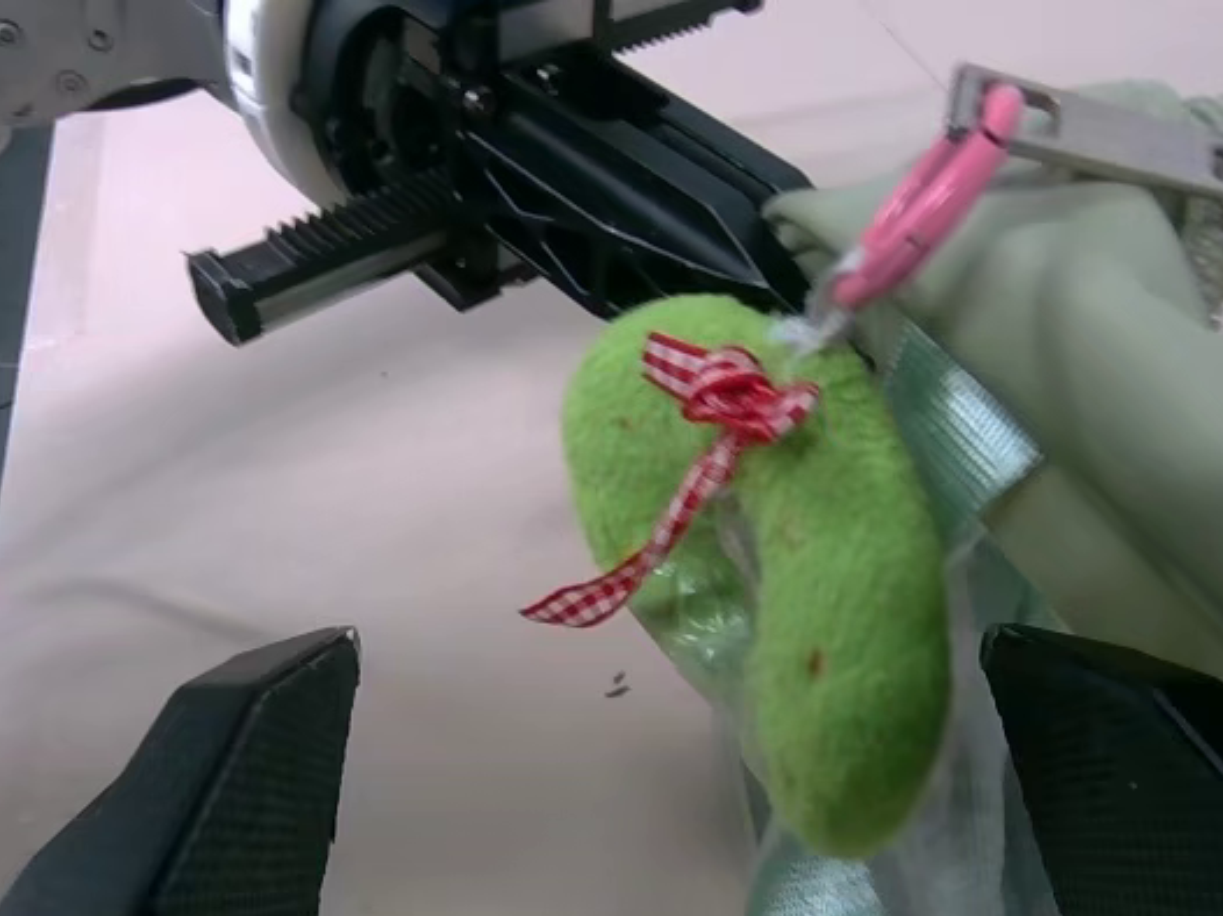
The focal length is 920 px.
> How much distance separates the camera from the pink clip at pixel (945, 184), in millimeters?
85 mm
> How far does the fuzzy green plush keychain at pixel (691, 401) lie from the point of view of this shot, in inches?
3.7 in
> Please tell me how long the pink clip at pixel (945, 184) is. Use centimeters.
2.6 cm
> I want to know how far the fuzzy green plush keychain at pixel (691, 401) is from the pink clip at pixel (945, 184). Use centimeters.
3.1 cm
